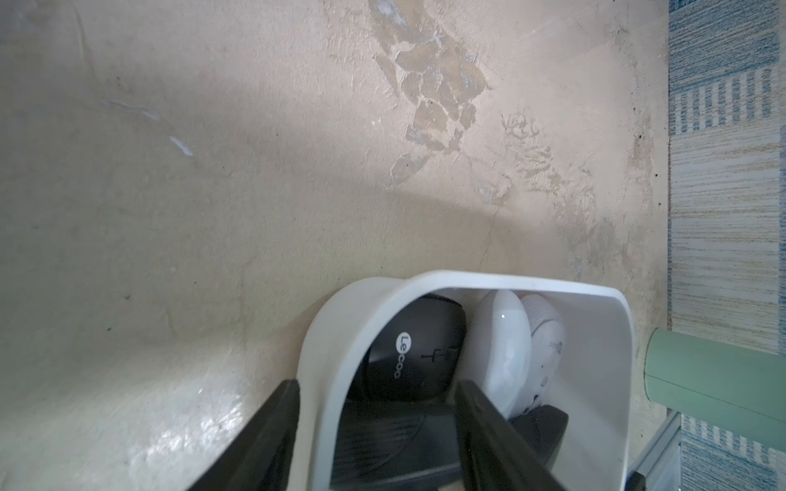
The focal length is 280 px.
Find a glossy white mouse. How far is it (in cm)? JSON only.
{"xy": [498, 341], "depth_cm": 15.8}
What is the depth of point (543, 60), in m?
0.243
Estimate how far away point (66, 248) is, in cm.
9.4
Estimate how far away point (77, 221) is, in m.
0.096
